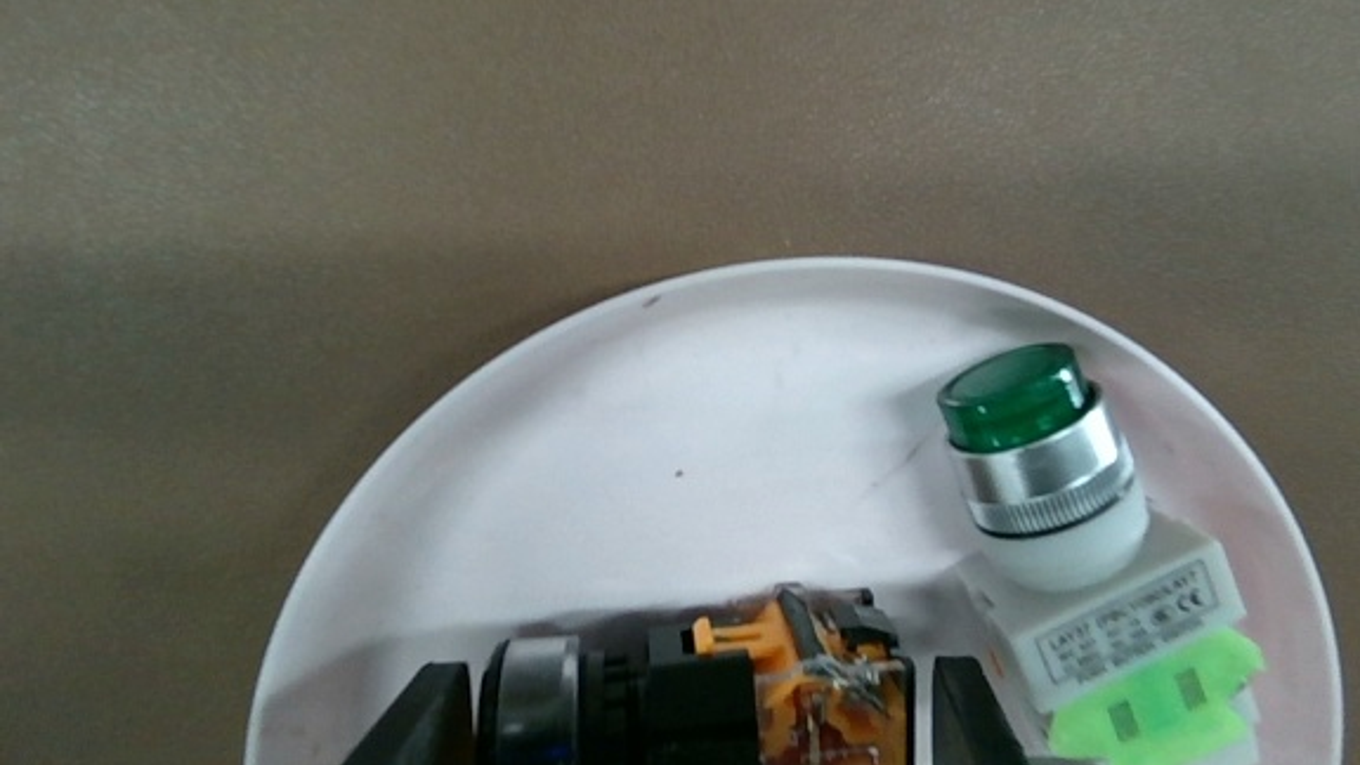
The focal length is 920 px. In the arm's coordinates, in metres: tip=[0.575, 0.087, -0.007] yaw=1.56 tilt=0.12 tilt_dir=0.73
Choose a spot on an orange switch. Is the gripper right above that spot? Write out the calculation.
Orange switch: at (709, 756)
Spot straight below the gripper: (705, 690)
Offset right in the picture ≈ 0.001 m
Offset up in the picture ≈ 0.005 m (as if seen from straight overhead; perspective puts the point's pixel below the landing spot)
Picture right, in the arm's axes = (cos(yaw), sin(yaw)) = (cos(1.56), sin(1.56)) = (0.011, 1.000)
Picture up, in the arm's axes = (-sin(yaw), cos(yaw)) = (-1.000, 0.011)
Move = offset right * picture right + offset up * picture up = 0.001 * (0.011, 1.000) + 0.005 * (-1.000, 0.011) = (-0.005, 0.001) m
New position = tip + move = (0.575, 0.087) + (-0.005, 0.001) = (0.570, 0.088) m
Distance to move = sqrt((-0.005)^2 + 0.001^2) = 0.005 m
Lined up (within 0.02 m)? 0.005 < 0.02, so yes
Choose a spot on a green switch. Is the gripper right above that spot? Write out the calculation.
Green switch: at (1075, 560)
Spot straight below the gripper: (705, 690)
Offset right in the picture ≈ 0.058 m
Offset up in the picture ≈ 0.032 m
Picture right, in the arm's axes = (cos(yaw), sin(yaw)) = (cos(1.56), sin(1.56)) = (0.011, 1.000)
Picture up, in the arm's axes = (-sin(yaw), cos(yaw)) = (-1.000, 0.011)
Move = offset right * picture right + offset up * picture up = 0.058 * (0.011, 1.000) + 0.032 * (-1.000, 0.011) = (-0.031, 0.058) m
New position = tip + move = (0.575, 0.087) + (-0.031, 0.058) = (0.544, 0.145) m
Distance to move = sqrt((-0.031)^2 + 0.058^2) = 0.066 m
Lined up (within 0.02 m)? 0.066 >= 0.02, so no
